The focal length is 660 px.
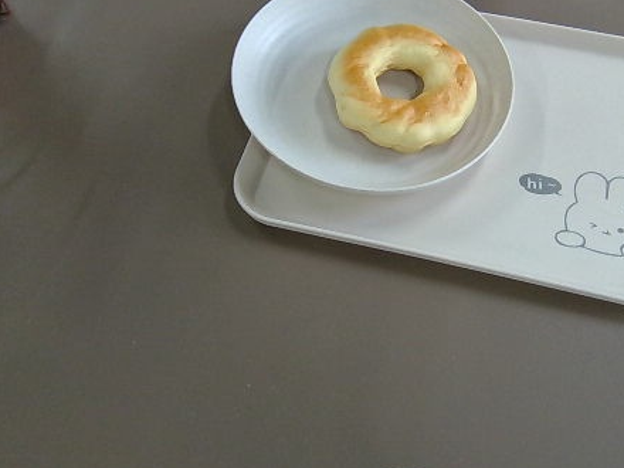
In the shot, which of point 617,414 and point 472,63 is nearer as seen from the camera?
point 617,414

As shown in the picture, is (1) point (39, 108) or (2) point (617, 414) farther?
(1) point (39, 108)

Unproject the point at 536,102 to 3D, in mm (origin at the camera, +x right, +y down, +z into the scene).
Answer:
(166, -97, 471)

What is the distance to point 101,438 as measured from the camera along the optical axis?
385mm

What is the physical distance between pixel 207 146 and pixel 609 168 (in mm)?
283

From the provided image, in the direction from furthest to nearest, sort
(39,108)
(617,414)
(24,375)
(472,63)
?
(39,108) → (472,63) → (24,375) → (617,414)

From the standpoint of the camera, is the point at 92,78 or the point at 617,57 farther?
the point at 92,78

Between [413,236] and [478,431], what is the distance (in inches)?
5.05

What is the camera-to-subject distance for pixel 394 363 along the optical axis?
15.34 inches

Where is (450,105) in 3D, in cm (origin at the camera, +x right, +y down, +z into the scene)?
(9.5, -8.8, 44.1)

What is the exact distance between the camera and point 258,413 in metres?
0.383

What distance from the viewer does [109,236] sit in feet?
1.472

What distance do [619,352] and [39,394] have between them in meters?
0.343

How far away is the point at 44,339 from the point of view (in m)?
0.417

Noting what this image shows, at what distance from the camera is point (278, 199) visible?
0.449 metres

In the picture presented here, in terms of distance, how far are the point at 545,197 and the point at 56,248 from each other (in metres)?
0.328

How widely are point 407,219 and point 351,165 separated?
2.16 inches

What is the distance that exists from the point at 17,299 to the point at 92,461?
0.391 feet

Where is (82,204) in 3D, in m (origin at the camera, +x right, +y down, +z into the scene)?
(-0.157, -0.020, 0.462)

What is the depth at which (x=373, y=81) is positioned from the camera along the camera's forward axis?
45.1 centimetres

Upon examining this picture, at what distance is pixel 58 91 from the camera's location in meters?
0.514

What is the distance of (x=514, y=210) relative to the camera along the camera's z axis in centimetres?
43.0

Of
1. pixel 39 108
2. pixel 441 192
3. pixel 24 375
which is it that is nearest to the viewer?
pixel 24 375
